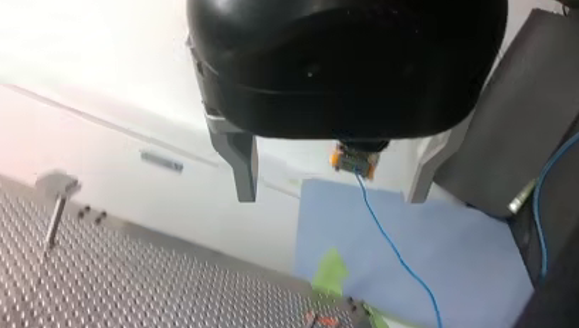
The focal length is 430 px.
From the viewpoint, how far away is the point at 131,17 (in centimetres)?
135.6

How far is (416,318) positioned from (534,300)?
0.867 ft

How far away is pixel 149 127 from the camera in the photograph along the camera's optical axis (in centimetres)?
129.9

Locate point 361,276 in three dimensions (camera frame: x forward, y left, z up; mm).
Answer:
(1082, -182, -284)

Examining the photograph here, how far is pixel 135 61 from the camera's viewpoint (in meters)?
1.397

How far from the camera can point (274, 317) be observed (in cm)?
70.0

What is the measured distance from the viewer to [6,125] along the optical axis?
1.190 metres

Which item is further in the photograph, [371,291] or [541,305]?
[371,291]

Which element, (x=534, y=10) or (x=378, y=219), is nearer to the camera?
(x=378, y=219)

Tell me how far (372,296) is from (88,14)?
1163mm

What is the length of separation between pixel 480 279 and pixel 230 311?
2.518 ft

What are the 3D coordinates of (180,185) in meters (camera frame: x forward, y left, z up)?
(1.263, 0.316, -0.062)

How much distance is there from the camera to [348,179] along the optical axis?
1.384 m

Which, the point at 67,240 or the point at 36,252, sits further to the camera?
the point at 67,240

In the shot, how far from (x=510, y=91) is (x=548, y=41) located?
182 millimetres

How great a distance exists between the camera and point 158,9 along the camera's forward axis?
1.357 m

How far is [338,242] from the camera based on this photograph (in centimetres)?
115.8
